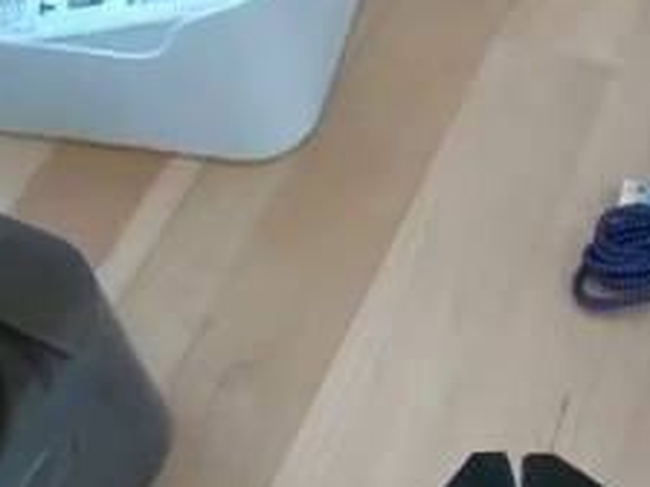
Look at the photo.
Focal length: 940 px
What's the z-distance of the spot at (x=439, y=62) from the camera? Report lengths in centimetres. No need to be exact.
36 cm.

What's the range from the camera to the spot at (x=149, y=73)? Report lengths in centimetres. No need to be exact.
31 cm.

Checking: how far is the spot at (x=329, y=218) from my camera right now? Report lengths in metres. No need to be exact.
0.33 m.

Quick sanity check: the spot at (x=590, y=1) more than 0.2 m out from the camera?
Yes.

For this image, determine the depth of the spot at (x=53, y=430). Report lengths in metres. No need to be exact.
0.23 m.

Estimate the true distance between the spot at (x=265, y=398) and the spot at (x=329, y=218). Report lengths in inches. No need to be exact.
3 in.

